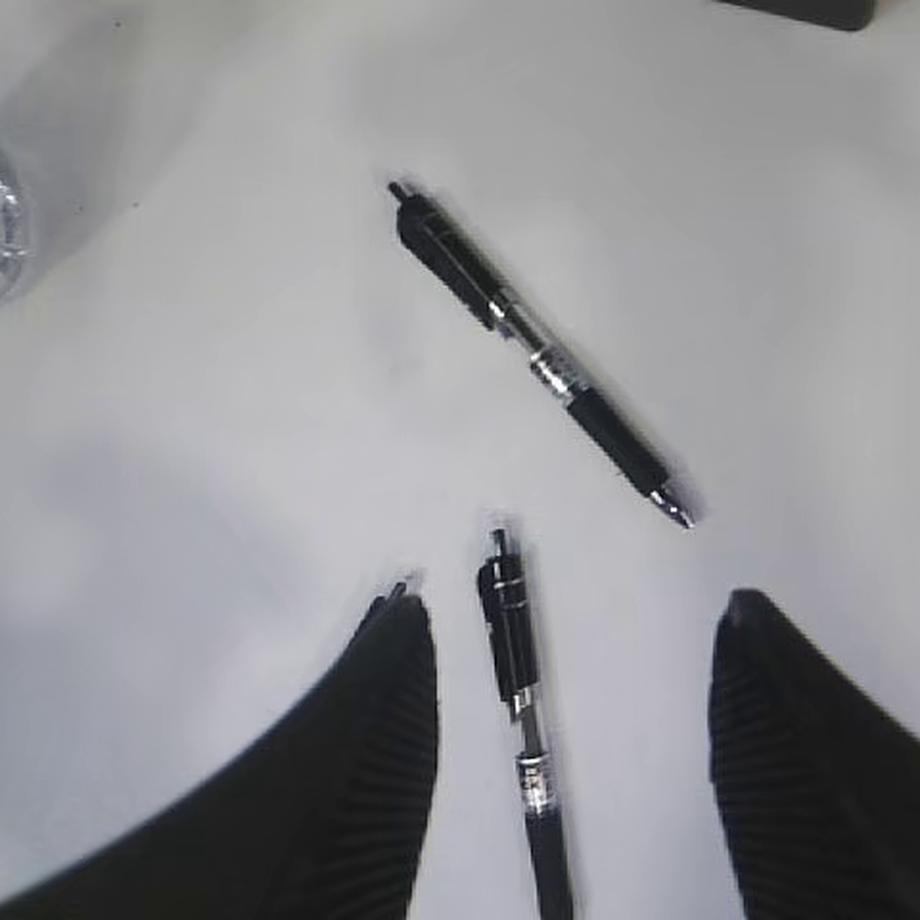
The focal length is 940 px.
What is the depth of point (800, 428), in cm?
29.0
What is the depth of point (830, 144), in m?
0.283
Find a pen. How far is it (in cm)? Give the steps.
Pixel: (430, 234)
Opposite edges: (398, 202), (685, 504)
Size in pixels = sqrt((685 - 398)^2 + (504 - 202)^2) = 417 px
True size: about 13.4 cm
Distance from the camera = focal length * true size / size in pixels = 940 * 13.4 / 417 = 30.2 cm
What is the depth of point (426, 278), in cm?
31.4
